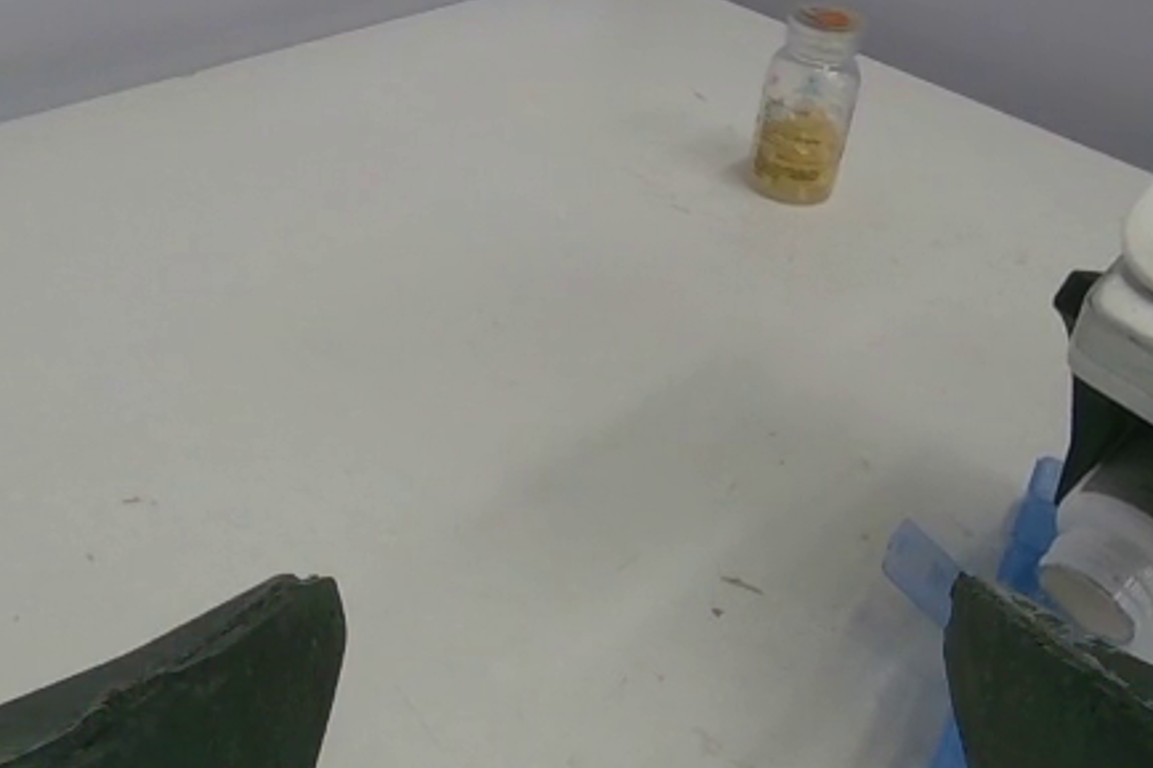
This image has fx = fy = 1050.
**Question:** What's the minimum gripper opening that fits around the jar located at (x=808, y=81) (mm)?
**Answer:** 48

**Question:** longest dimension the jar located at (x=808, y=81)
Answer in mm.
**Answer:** 101

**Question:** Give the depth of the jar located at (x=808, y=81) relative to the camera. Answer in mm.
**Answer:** 543

